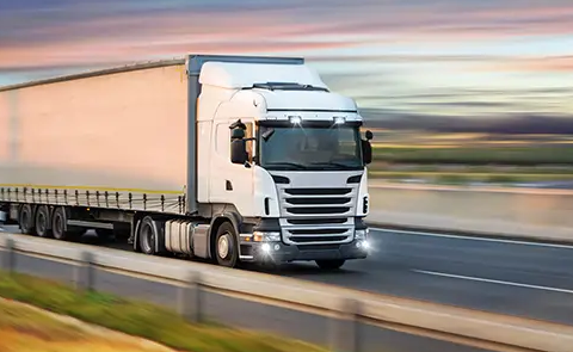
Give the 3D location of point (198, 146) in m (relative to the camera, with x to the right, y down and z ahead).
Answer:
(-1.57, -0.54, 22.98)

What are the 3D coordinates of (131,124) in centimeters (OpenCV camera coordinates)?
(-307, -102, 2540)

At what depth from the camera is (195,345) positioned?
11.7 m

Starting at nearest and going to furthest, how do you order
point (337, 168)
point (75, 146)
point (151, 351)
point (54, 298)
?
point (151, 351) → point (54, 298) → point (337, 168) → point (75, 146)

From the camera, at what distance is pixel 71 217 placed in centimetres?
2901

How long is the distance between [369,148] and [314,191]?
61.2 inches

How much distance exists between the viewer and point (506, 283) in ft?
64.1

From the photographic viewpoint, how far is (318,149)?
71.8 feet

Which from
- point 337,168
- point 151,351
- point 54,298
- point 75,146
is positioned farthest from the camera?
point 75,146

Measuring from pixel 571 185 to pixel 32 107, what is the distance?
38453mm

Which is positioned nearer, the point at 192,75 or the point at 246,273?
the point at 246,273

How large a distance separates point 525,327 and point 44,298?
889 centimetres

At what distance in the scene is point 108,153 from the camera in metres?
26.5

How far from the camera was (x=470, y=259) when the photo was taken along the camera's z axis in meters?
24.1

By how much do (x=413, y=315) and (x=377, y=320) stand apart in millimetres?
664

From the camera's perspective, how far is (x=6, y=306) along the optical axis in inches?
575

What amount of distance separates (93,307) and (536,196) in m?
16.9

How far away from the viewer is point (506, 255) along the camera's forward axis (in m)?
25.0

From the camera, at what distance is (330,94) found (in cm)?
2260

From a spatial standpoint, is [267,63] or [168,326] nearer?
[168,326]

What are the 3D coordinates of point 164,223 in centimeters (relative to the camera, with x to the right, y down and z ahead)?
(-234, 91, 2451)

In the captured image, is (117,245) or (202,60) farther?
(117,245)

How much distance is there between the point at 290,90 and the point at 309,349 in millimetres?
11569
